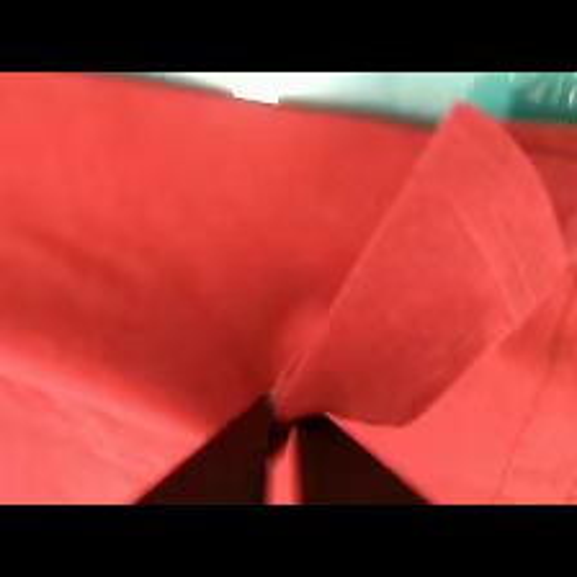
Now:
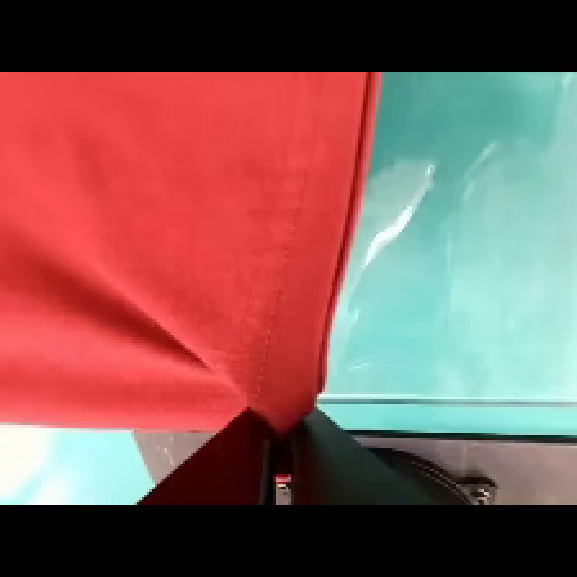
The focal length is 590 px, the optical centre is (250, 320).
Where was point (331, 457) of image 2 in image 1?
on the gripper
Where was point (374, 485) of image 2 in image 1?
on the gripper
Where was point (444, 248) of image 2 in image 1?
out of view
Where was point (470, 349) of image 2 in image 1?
out of view
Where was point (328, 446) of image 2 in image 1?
on the gripper
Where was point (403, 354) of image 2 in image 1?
out of view
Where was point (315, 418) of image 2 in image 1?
on the gripper
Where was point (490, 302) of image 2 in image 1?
out of view
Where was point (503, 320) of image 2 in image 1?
out of view
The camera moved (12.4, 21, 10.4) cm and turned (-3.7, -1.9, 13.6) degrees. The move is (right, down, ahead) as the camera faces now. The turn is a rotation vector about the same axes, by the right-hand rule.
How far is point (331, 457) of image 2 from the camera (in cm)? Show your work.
Match in image 1: it moves with the camera, so can't triangulate
Estimated depth ≈ 12.1 cm
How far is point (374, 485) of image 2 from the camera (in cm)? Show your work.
Match in image 1: it moves with the camera, so can't triangulate
Estimated depth ≈ 10.9 cm
